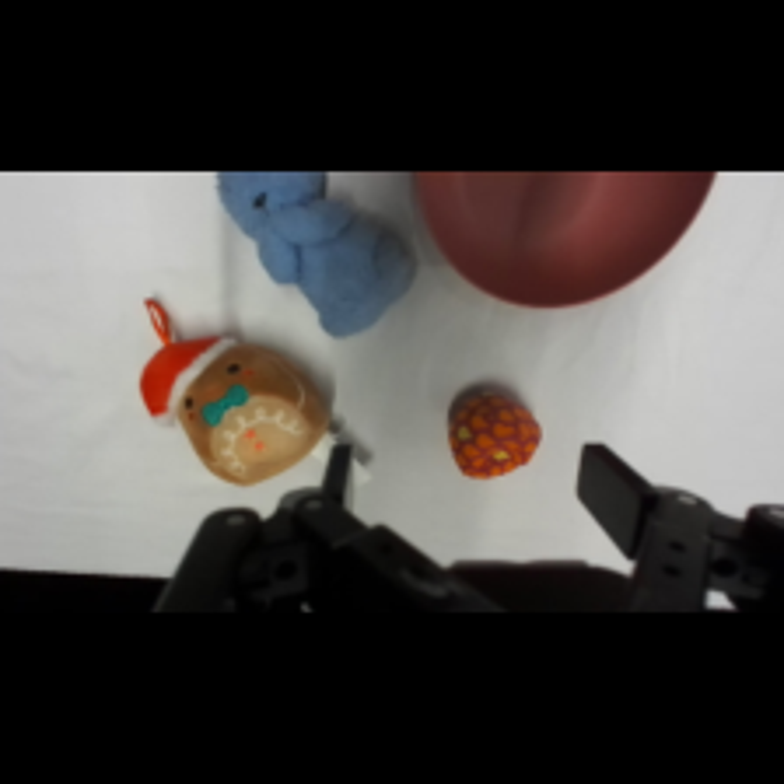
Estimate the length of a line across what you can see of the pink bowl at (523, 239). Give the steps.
Physical span ≈ 15.0 cm
Edges: (435, 239), (677, 239)
Span in the image = 677 - 435 = 242 px
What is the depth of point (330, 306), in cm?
29.0
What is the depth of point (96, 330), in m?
0.344
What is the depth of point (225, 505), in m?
0.404
